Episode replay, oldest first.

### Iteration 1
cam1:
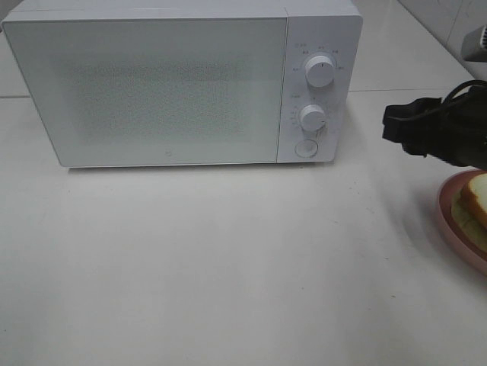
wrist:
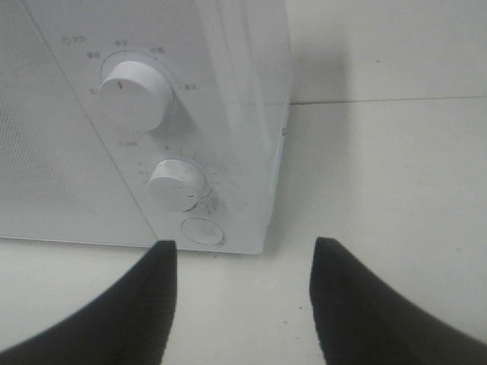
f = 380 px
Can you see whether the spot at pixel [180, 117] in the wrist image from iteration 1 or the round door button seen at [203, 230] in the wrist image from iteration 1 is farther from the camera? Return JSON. {"answer": "round door button seen at [203, 230] in the wrist image from iteration 1"}

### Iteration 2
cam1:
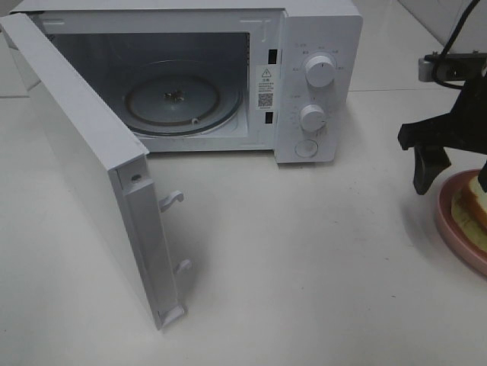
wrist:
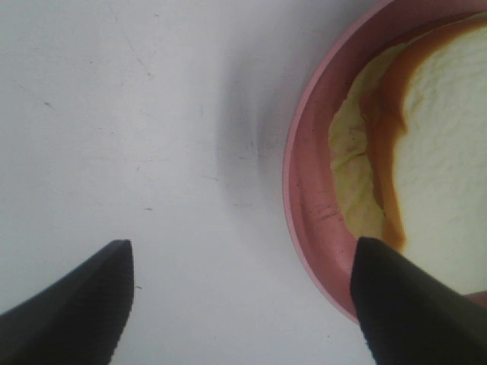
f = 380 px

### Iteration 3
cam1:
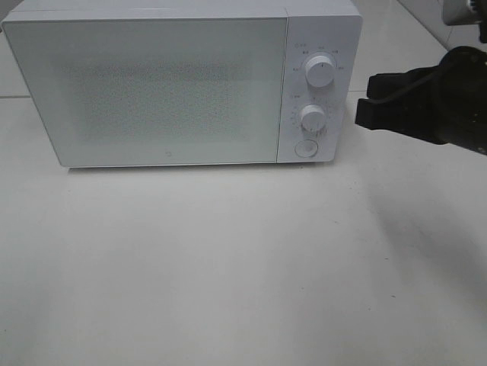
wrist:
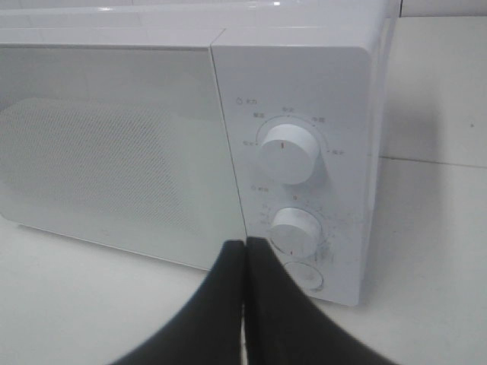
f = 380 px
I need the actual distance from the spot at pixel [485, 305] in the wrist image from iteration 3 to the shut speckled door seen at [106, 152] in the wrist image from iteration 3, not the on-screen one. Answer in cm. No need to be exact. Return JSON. {"answer_cm": 36}
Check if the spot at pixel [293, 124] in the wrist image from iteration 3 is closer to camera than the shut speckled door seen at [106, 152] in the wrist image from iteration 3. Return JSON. {"answer": true}
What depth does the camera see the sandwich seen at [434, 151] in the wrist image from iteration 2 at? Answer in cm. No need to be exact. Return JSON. {"answer_cm": 17}
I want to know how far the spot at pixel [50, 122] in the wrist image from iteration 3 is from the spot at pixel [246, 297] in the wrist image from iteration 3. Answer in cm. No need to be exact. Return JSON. {"answer_cm": 29}
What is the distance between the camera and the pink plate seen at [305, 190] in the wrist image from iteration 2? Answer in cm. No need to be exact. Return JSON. {"answer_cm": 22}
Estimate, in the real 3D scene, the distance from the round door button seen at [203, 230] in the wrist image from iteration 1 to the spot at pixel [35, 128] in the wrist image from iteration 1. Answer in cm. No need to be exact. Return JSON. {"answer_cm": 14}
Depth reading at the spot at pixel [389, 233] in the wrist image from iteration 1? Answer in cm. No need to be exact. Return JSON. {"answer_cm": 34}
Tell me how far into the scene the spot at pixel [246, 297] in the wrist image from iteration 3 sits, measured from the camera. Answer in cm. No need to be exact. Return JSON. {"answer_cm": 11}
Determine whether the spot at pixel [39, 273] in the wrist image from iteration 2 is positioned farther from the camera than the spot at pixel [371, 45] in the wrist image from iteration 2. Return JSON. {"answer": true}
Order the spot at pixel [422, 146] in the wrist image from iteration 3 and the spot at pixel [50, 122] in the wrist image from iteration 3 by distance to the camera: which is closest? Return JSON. {"answer": "spot at pixel [50, 122] in the wrist image from iteration 3"}
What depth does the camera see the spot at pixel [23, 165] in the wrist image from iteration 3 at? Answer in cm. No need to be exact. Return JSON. {"answer_cm": 40}
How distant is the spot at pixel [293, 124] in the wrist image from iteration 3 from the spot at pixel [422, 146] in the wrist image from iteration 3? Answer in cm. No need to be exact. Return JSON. {"answer_cm": 36}
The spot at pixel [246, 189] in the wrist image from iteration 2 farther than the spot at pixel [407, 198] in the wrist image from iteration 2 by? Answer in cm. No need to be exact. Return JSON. {"answer_cm": 5}
